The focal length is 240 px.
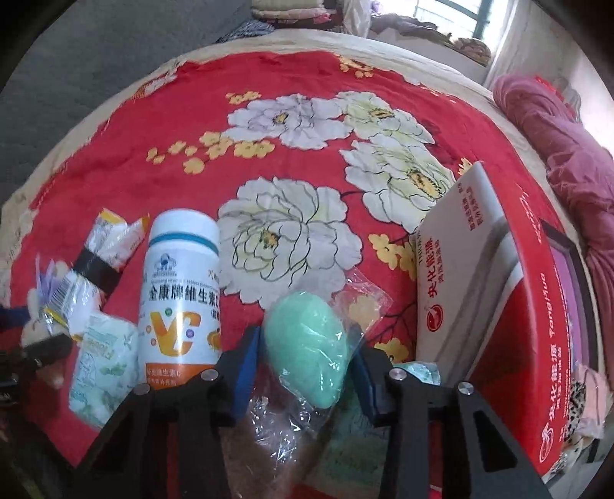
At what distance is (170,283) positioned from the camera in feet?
0.340

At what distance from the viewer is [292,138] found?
0.227 m

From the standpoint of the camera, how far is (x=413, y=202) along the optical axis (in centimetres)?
18.7

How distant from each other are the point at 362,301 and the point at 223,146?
20.5 cm

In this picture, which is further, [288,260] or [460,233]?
[288,260]

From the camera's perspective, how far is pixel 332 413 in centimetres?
9.0

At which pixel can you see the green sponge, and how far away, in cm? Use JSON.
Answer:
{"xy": [307, 345], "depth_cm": 9.4}

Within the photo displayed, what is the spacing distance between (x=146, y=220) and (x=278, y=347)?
0.480 feet

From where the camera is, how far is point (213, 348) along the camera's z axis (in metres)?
0.107

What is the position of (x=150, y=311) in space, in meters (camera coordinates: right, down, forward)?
(-0.076, 0.021, 0.097)

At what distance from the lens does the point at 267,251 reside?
15.6 cm

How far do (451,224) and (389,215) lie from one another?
0.062 m

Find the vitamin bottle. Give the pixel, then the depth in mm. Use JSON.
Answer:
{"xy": [180, 288], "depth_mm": 105}

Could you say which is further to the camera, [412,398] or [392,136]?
[392,136]

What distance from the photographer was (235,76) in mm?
327

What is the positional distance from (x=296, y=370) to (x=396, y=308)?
0.278 ft

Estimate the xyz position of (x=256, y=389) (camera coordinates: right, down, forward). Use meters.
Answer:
(-0.022, 0.055, 0.096)

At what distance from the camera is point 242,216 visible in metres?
0.169

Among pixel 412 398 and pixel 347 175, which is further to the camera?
pixel 347 175
